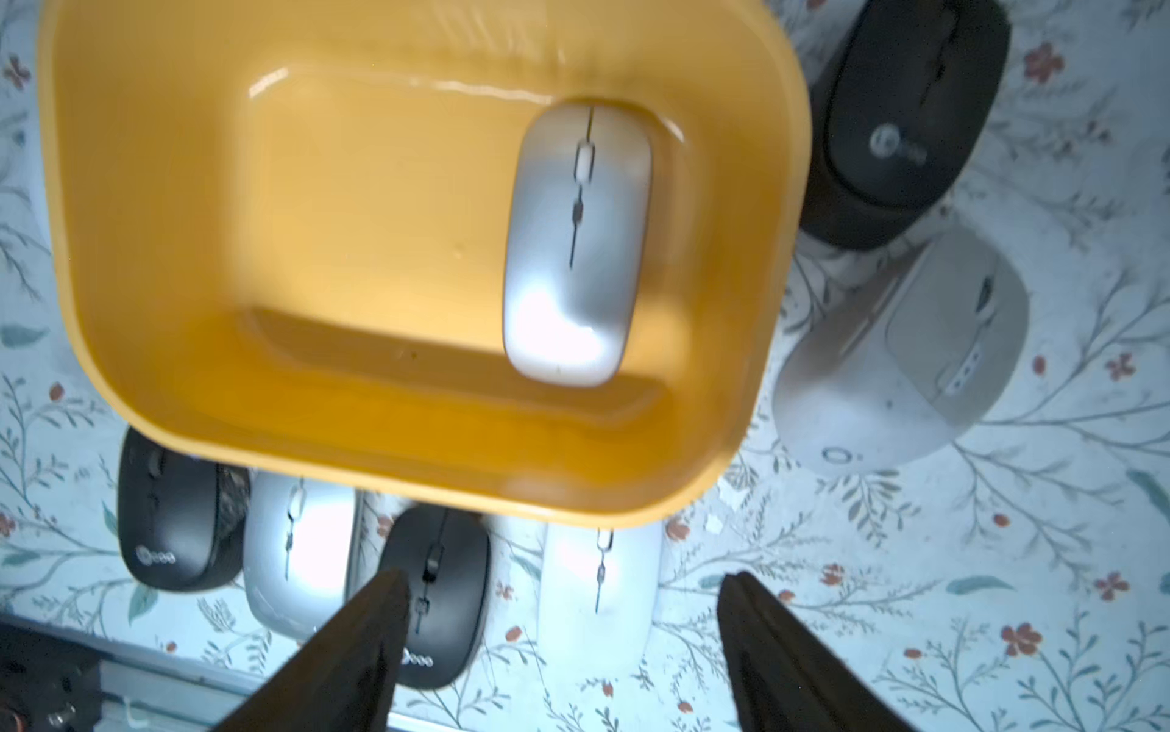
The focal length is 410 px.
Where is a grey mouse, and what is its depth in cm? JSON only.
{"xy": [302, 520], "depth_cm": 20.8}
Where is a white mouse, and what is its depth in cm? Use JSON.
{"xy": [904, 367], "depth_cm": 15.6}
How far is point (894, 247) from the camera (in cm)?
18.6
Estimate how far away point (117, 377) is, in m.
0.156
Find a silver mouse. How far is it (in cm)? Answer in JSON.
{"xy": [582, 174], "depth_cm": 16.6}
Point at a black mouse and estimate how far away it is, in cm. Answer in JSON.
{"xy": [904, 93], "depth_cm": 15.6}
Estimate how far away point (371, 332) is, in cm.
20.7
